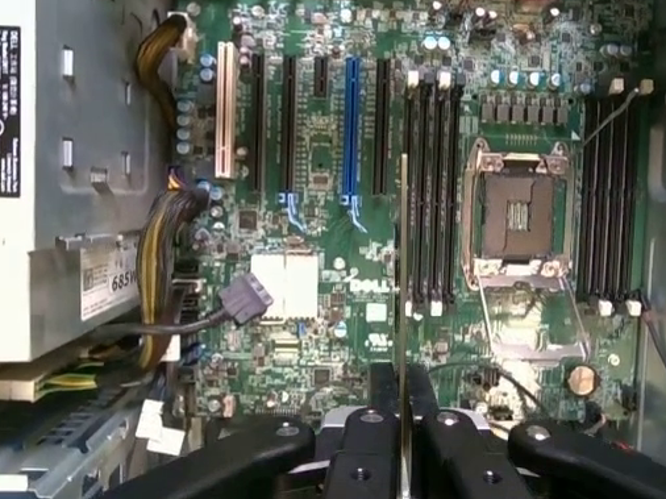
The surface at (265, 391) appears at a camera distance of 36.3 cm.
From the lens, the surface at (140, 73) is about 28.7 cm away.
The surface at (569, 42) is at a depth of 34.1 cm.
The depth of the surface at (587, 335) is 36.0 cm.
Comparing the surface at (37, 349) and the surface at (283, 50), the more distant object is the surface at (283, 50).
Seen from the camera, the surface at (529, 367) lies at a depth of 36.0 cm.
